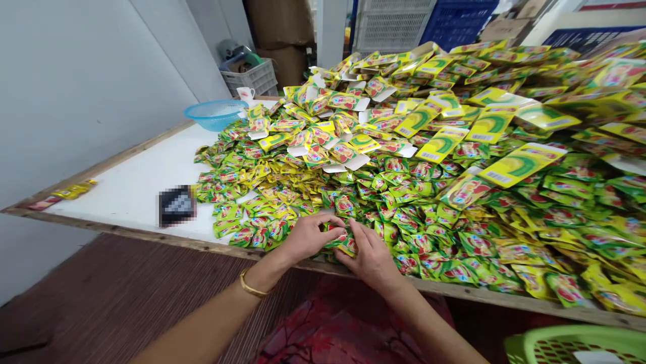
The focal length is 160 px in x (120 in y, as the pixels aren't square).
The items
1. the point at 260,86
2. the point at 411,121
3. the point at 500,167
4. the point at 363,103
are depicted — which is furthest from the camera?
the point at 260,86

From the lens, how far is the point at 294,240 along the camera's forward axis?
23.8cm

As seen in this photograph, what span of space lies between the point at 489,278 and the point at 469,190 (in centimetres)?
21.5

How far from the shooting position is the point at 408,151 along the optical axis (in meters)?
0.404

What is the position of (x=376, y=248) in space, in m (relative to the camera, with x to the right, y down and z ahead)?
(0.096, 0.141, 0.258)

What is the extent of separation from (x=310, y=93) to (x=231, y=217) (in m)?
0.529

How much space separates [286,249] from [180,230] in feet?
1.075

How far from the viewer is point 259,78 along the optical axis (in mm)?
1494

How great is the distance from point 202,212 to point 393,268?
46.0cm

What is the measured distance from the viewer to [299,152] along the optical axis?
1.334 ft

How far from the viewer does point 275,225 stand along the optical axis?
372 millimetres

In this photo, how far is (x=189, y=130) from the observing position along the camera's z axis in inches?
29.74

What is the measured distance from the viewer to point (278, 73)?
6.229 feet

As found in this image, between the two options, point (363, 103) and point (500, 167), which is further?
point (363, 103)

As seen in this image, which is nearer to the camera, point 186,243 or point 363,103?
point 186,243

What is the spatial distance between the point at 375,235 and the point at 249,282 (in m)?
0.210

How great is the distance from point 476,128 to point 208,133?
0.984 metres

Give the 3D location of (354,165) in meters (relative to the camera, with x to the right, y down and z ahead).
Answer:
(0.089, -0.056, 0.385)

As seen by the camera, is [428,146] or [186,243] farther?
[428,146]

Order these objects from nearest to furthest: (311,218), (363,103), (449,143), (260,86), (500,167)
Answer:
1. (311,218)
2. (500,167)
3. (449,143)
4. (363,103)
5. (260,86)

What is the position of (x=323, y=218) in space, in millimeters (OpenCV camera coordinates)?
(9, 81, 270)

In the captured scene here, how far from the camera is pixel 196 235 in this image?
0.377 metres

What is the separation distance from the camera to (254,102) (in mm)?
1063
